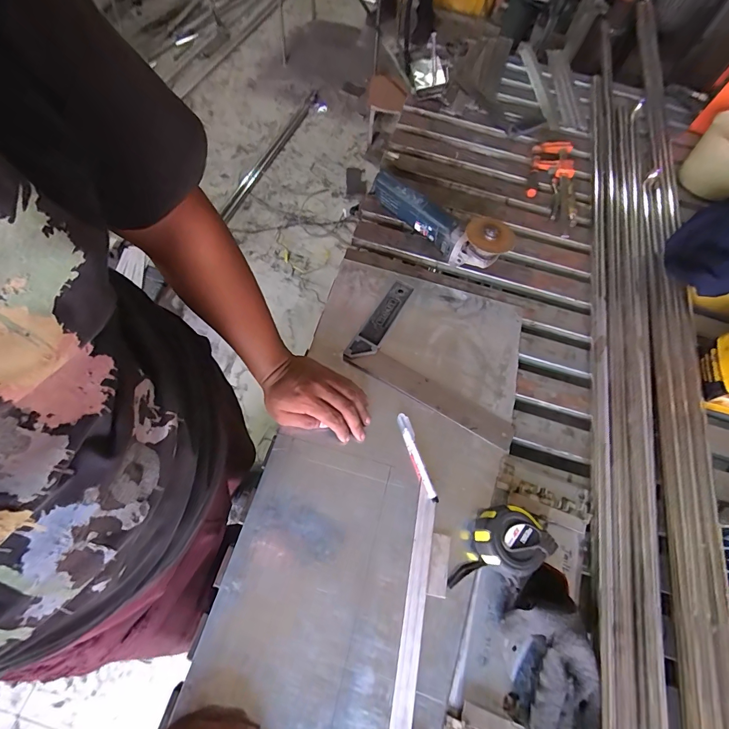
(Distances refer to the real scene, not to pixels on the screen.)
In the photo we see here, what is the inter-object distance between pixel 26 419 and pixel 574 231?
886 mm

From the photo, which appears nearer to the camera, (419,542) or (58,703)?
(419,542)

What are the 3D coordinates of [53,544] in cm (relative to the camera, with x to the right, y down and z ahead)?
(-20.4, 11.8, 23.9)

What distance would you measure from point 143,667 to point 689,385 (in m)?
1.558

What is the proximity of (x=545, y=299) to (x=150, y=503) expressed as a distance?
68.1 centimetres

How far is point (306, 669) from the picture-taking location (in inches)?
16.88

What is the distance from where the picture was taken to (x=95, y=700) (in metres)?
1.039

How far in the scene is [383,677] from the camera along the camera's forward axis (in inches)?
17.12

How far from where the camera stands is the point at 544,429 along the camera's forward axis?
0.577 meters

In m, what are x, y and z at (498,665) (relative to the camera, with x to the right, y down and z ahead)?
(0.164, 0.367, 0.446)

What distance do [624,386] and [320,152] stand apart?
204.1 centimetres

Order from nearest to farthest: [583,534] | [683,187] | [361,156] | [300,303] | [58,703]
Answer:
[583,534] → [683,187] → [58,703] → [300,303] → [361,156]

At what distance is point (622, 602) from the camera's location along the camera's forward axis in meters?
0.464

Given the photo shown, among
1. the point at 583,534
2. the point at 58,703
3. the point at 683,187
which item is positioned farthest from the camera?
the point at 58,703

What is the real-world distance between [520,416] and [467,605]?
27.7cm

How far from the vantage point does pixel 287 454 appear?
1.750 feet

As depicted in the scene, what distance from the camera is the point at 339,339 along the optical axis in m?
0.609

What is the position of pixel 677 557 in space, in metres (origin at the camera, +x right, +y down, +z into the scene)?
(0.440, 0.270, 0.514)

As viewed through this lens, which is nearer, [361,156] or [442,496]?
[442,496]

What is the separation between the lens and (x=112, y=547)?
279 millimetres

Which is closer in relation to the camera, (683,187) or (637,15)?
(683,187)

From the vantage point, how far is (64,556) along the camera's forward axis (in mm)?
243

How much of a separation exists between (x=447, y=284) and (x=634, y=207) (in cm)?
48.0
